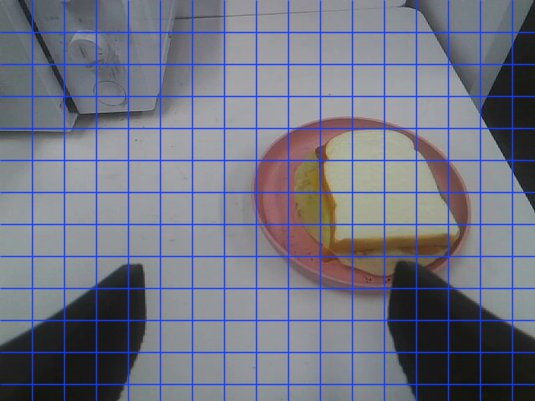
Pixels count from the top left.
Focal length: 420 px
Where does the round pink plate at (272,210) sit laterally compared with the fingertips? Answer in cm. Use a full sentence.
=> The side offset from the fingertips to the round pink plate at (272,210) works out to 1.2 centimetres to the right.
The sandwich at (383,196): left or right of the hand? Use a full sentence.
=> To grasp the sandwich at (383,196), the jaws have to slide right.
